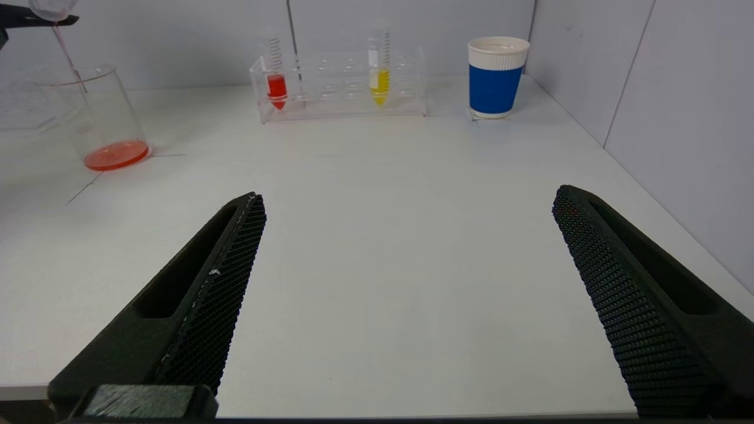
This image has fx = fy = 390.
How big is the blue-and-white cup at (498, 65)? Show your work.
Physical span ≈ 11.0 cm
Opposite edges: (498, 36), (498, 118)
Span in pixels = 118 - 36 = 82 px
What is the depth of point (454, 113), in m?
0.545
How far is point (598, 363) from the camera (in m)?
0.232
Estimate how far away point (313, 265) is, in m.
0.312
